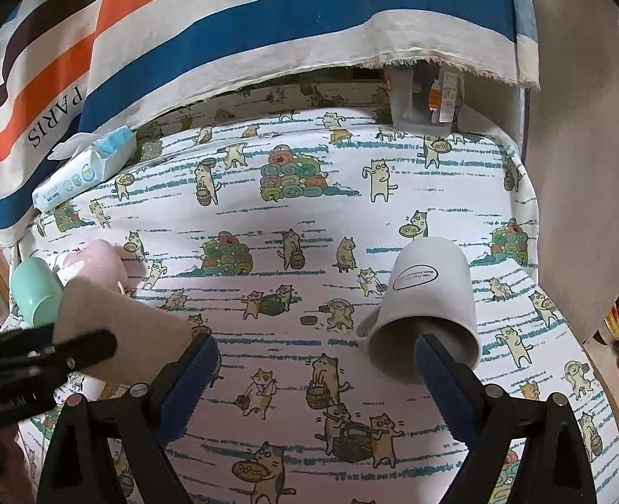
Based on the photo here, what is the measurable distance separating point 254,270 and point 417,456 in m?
0.269

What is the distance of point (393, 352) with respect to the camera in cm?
19.1

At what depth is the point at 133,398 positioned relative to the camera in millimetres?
60

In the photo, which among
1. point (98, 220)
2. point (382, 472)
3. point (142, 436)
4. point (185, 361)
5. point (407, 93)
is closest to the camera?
point (142, 436)

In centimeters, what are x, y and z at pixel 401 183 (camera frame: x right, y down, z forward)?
(10.5, -8.0, 28.1)

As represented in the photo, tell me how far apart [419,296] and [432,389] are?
79 mm

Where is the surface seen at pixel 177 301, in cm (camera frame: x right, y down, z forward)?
(-16.2, 5.9, 28.8)

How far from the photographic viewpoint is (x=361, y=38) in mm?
203

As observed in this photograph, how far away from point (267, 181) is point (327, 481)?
0.282 metres

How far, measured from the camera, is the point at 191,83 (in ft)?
0.856

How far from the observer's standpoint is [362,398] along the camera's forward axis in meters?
0.174

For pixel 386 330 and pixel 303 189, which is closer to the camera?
pixel 386 330

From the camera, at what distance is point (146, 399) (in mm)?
62

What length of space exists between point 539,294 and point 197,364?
0.338 metres

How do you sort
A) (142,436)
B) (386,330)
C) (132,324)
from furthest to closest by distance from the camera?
(386,330), (132,324), (142,436)

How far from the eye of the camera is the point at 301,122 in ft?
1.065

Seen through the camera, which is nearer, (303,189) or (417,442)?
(417,442)

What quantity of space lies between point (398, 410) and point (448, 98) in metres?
0.300

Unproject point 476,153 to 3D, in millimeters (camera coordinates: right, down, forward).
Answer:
(203, -122, 257)

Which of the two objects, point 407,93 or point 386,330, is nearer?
point 386,330

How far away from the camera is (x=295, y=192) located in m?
0.290

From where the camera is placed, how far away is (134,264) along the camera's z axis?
341 mm

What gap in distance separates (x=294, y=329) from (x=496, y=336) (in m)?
0.201
